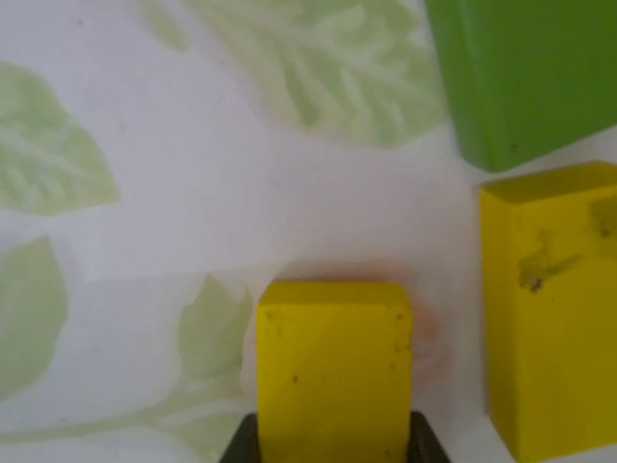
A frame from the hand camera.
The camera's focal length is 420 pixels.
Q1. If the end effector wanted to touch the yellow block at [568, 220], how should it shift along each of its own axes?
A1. 46 mm to the right, 45 mm up and 11 mm forward

